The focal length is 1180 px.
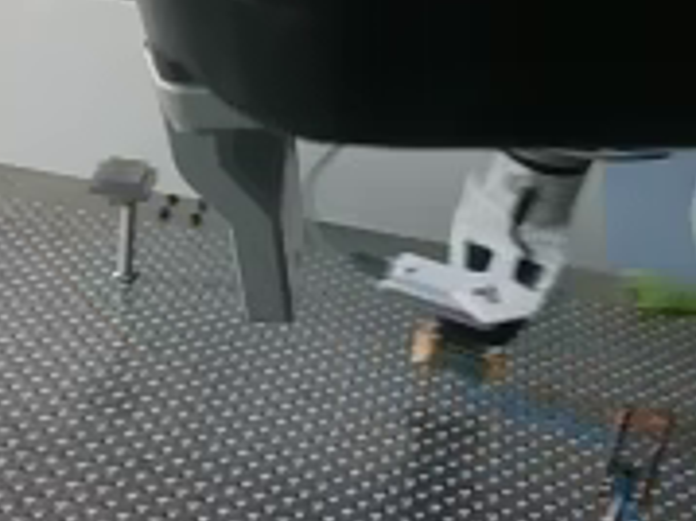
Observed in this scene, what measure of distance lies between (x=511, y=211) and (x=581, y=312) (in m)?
0.364

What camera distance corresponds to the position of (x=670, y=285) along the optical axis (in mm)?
1113

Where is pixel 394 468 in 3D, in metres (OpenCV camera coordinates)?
(0.033, 0.148, 0.844)

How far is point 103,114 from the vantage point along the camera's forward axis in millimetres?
1610

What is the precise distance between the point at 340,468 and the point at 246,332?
17.4 centimetres

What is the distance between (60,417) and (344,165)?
808mm

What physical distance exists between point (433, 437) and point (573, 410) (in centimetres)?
12.7

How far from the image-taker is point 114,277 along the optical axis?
1008 mm

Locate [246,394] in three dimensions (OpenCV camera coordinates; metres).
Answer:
(-0.076, 0.101, 0.895)

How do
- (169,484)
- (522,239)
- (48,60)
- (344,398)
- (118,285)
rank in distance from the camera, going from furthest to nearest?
1. (48,60)
2. (118,285)
3. (344,398)
4. (169,484)
5. (522,239)

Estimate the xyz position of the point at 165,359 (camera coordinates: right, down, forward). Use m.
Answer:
(-0.140, 0.076, 0.920)

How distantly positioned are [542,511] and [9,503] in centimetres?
35.5

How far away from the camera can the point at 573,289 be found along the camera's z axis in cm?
109.4

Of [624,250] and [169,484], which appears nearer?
[169,484]

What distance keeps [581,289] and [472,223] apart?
1.252 feet

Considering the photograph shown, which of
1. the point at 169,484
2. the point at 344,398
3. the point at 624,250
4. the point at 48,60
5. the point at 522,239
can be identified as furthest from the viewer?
the point at 48,60

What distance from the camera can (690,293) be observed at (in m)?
1.107

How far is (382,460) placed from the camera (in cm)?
85.1

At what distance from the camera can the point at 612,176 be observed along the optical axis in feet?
4.343

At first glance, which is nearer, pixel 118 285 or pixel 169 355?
pixel 169 355

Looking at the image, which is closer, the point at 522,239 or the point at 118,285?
the point at 522,239

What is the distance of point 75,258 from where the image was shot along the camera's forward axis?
40.46 inches

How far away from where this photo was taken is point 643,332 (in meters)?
1.047
